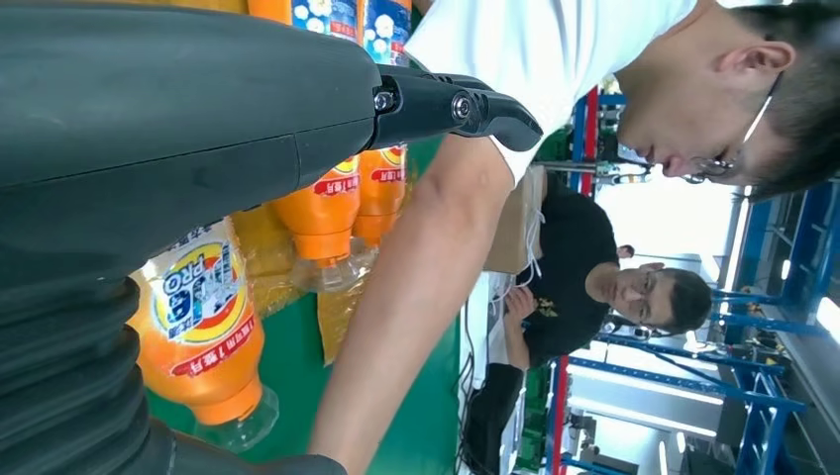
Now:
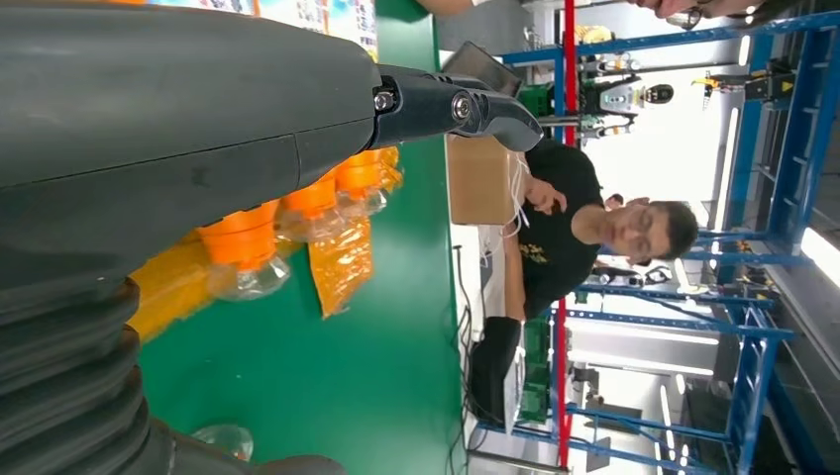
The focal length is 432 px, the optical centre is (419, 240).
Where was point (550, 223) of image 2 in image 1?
[562, 276]
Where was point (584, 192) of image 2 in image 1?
[600, 249]
